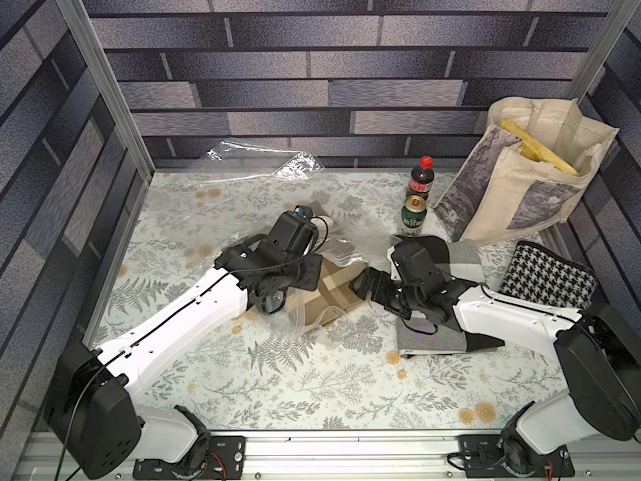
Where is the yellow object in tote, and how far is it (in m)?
(528, 146), 0.933 m
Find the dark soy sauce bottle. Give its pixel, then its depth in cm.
(421, 181), 107.0 cm
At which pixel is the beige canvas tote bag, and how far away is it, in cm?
(537, 156), 92.0 cm
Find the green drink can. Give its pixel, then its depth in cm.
(414, 212), 99.2 cm
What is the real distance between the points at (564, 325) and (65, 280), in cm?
93.6
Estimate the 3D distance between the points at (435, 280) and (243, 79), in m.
0.691
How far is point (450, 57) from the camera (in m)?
1.002
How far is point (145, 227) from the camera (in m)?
1.108
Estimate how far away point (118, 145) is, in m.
1.119
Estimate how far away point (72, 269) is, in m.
0.912
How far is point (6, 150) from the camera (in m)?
0.706
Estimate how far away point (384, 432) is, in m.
0.797
